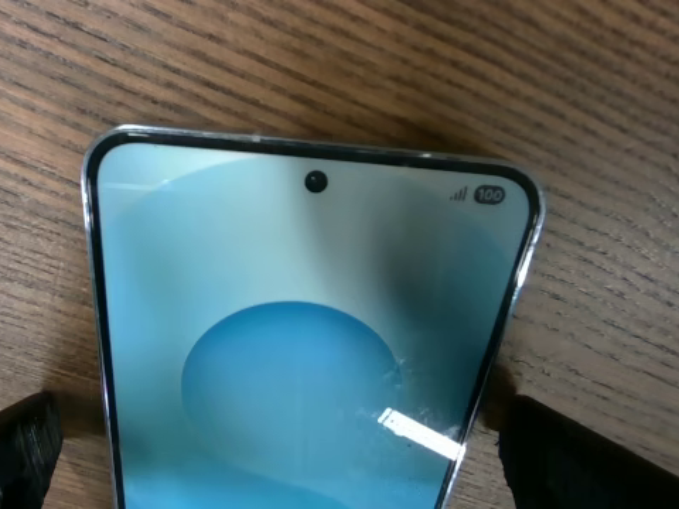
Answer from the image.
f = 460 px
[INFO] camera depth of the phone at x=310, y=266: 8.0 cm
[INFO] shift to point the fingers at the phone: 0.5 cm right / 3.6 cm up
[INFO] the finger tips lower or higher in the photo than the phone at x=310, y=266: lower
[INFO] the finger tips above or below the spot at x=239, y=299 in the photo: below
